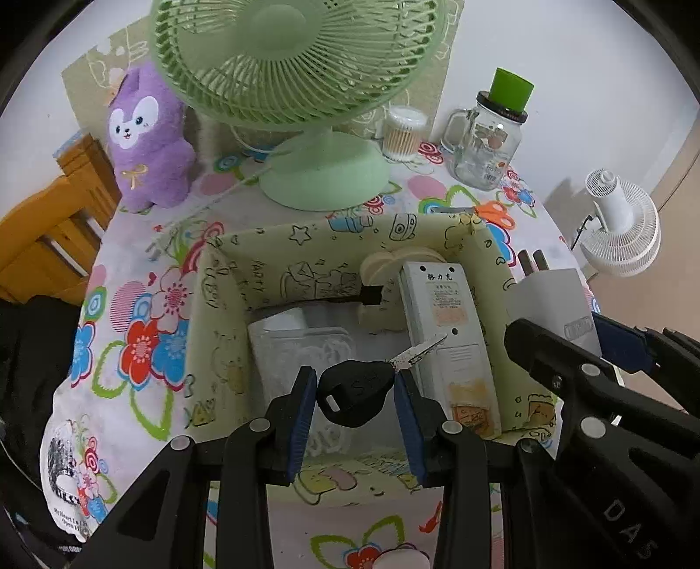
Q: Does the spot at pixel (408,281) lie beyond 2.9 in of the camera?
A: yes
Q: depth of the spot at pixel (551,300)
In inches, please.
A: 3.4
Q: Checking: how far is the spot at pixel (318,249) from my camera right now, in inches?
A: 6.7
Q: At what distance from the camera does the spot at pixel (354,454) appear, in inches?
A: 6.8
